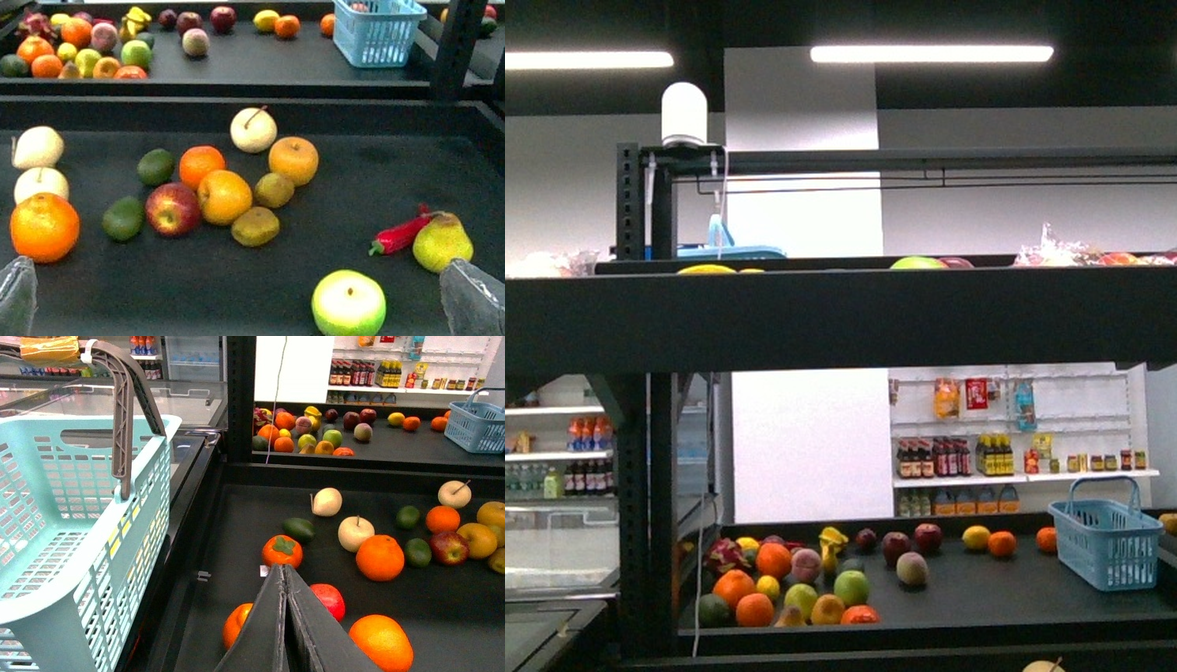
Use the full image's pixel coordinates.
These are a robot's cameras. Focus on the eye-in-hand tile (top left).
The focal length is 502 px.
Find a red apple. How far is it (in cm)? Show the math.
Position in the image: (170, 207)
Opposite edges: (147, 222), (196, 198)
Size in the image = sqrt((196 - 147)^2 + (222 - 198)^2) = 55 px
Actual size ≈ 8.0 cm
Depth = focal length * actual size / size in the image = 502 * 8.0 / 55 = 73.0 cm
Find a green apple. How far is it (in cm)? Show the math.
Position in the image: (349, 306)
Opposite edges: (314, 291), (383, 324)
Size in the image = sqrt((383 - 314)^2 + (324 - 291)^2) = 76 px
Actual size ≈ 8.3 cm
Depth = focal length * actual size / size in the image = 502 * 8.3 / 76 = 54.8 cm
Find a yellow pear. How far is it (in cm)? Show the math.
Position in the image: (444, 240)
Opposite edges: (414, 256), (464, 230)
Size in the image = sqrt((464 - 414)^2 + (256 - 230)^2) = 56 px
Actual size ≈ 7.3 cm
Depth = focal length * actual size / size in the image = 502 * 7.3 / 56 = 65.4 cm
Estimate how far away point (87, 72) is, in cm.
127.3
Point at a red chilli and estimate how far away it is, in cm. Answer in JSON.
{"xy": [400, 231], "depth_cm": 72.3}
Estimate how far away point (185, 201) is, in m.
0.735
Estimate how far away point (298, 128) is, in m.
1.034
